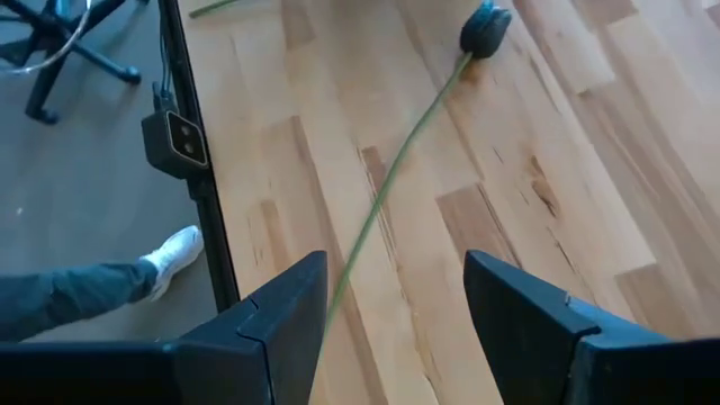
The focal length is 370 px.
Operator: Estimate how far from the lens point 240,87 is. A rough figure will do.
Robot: I'd say 36 centimetres.
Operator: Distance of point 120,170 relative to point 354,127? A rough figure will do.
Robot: Roughly 141 centimetres in a straight line.
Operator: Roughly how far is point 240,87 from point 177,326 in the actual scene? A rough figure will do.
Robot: ~109 centimetres
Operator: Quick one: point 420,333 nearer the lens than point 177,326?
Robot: yep
